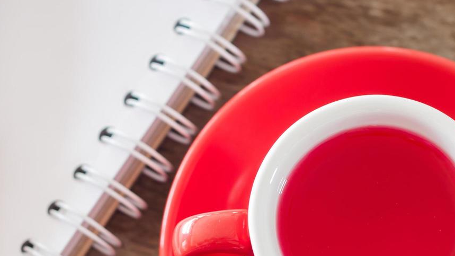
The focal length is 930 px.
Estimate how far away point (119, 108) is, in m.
0.300
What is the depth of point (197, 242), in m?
0.233
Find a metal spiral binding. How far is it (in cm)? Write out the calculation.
Pixel: (78, 221)
Endpoints: (51, 203), (116, 247)
Span in pixels = √((116 - 51)² + (247 - 203)²) = 78 px
Physical span ≈ 2.5 cm
Depth = focal length · physical span / span in pixels = 930 · 2.5 / 78 = 29.8 cm
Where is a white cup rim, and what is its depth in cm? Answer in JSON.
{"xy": [378, 117], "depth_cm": 23.8}
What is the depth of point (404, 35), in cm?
30.9
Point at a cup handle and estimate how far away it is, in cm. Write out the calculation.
Pixel: (216, 243)
Endpoints: (174, 235), (251, 249)
Span in pixels = √((251 - 174)² + (249 - 235)²) = 78 px
Physical span ≈ 2.0 cm
Depth = focal length · physical span / span in pixels = 930 · 2.0 / 78 = 23.8 cm
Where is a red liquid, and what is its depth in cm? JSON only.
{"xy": [374, 220], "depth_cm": 24.0}
